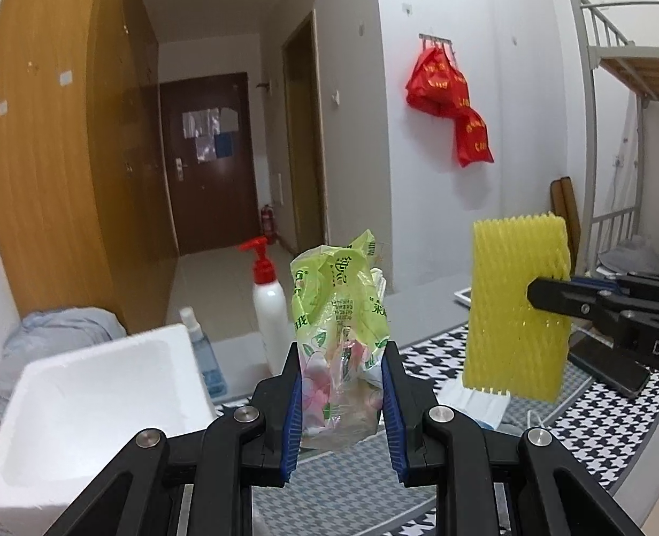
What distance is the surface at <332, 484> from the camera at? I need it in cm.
approximately 27.2 cm

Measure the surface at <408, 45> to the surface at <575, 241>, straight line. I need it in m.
approximately 1.771 m

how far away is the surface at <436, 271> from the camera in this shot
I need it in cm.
approximately 165.1 cm

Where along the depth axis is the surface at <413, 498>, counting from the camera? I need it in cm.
approximately 24.6 cm

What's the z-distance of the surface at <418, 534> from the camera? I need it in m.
approximately 0.208 m

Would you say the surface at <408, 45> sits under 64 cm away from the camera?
nope

